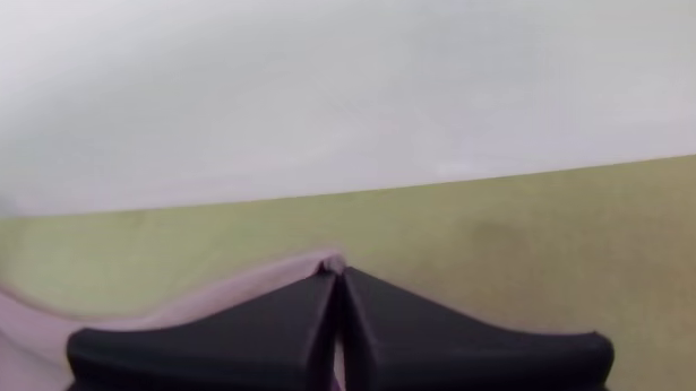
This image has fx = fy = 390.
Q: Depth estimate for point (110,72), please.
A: 30.5 cm
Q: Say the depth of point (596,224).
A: 19.9 cm
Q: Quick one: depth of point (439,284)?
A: 21.1 cm
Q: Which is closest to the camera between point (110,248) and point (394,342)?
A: point (394,342)
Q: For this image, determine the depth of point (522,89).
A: 29.1 cm
